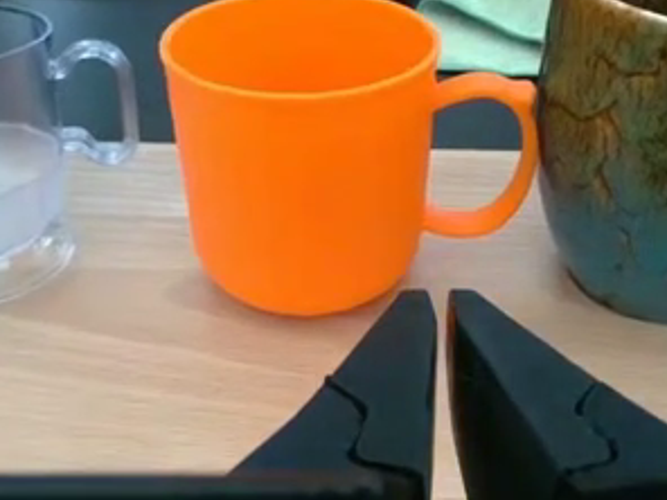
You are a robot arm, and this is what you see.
- the orange-red mug at (303, 149) distance from lens: 20.1 centimetres.
- closer one (the surface at (109, 435), the surface at (221, 273)): The surface at (109, 435).
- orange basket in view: NO.
- nearer of the surface at (174, 377) and the surface at (68, 19): The surface at (174, 377).
